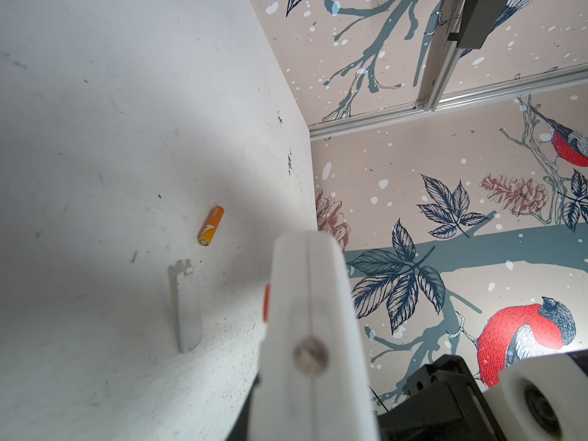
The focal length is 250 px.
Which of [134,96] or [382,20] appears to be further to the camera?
[382,20]

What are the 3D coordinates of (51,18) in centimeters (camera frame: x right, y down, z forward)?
(-12.9, -10.1, 13.5)

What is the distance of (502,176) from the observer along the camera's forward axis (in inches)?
28.53

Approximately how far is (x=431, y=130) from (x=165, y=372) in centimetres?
92.0

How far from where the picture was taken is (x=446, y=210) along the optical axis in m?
0.758

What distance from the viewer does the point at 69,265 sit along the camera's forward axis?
5.17 inches

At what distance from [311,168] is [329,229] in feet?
0.685

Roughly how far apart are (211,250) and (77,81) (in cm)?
15.1

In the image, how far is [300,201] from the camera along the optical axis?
62.8cm

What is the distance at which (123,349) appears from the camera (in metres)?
0.153

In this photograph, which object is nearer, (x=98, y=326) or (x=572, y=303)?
(x=98, y=326)

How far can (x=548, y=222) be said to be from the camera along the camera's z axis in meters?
0.671

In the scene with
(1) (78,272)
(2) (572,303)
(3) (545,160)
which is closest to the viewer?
(1) (78,272)

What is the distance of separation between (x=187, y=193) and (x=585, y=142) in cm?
105.1

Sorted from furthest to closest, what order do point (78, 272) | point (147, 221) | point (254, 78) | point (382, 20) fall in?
point (382, 20), point (254, 78), point (147, 221), point (78, 272)

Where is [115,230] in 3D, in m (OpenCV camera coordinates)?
(-0.109, 0.006, 0.157)

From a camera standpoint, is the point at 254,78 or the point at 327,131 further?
the point at 327,131

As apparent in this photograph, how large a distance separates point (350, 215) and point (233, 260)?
63.0 centimetres

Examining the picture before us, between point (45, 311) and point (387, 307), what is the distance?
0.806 meters

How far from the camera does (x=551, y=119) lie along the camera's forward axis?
710mm

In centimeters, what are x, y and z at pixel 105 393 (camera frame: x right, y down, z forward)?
(-10.3, 8.9, 14.2)

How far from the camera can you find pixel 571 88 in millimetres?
708

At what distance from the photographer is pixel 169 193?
202mm
